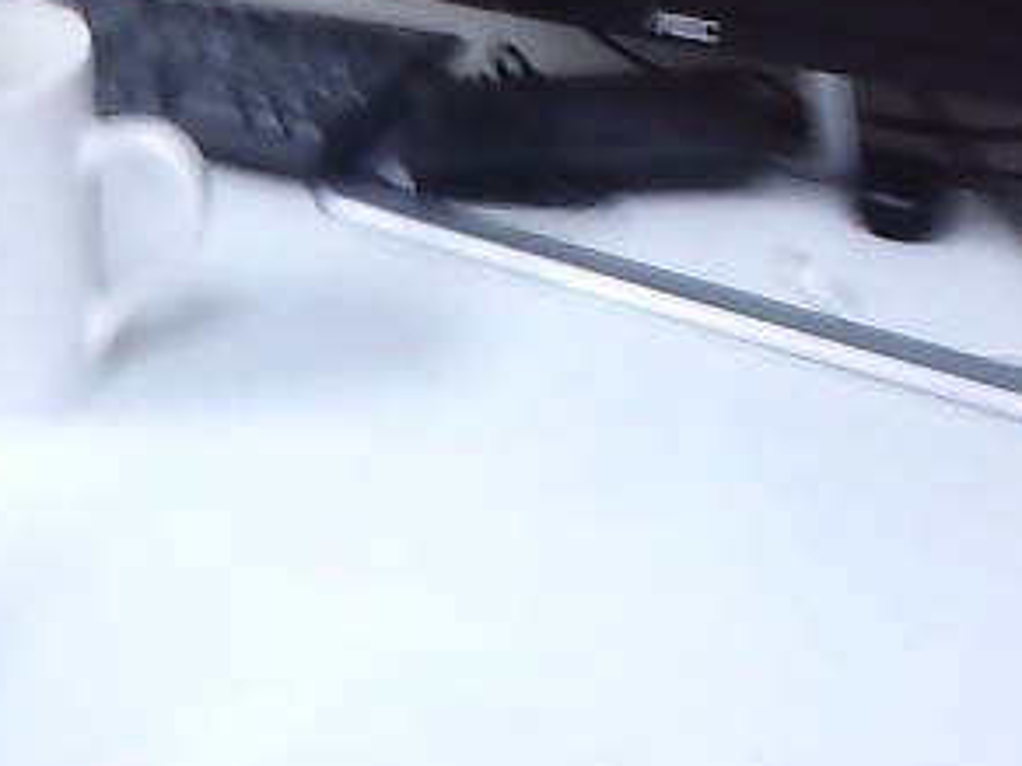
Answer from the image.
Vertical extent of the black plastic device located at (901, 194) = 2.0 centimeters
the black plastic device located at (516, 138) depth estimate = 65.7 centimeters
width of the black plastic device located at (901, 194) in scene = 3.7 centimeters
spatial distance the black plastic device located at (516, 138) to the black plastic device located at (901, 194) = 15.4 centimeters
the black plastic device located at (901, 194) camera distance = 63.5 centimeters
